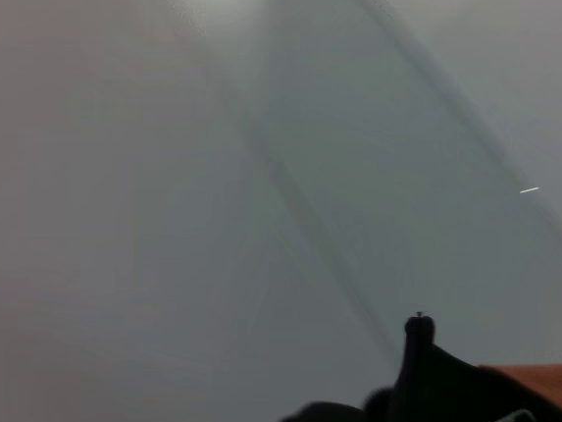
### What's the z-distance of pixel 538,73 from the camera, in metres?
0.735 m

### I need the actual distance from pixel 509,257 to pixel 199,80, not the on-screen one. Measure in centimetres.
40.9 cm

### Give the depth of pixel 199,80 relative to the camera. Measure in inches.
25.7 in

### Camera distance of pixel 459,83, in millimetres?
753 mm

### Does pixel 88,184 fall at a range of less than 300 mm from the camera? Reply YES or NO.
NO

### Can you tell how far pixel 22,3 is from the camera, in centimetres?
59.2 cm

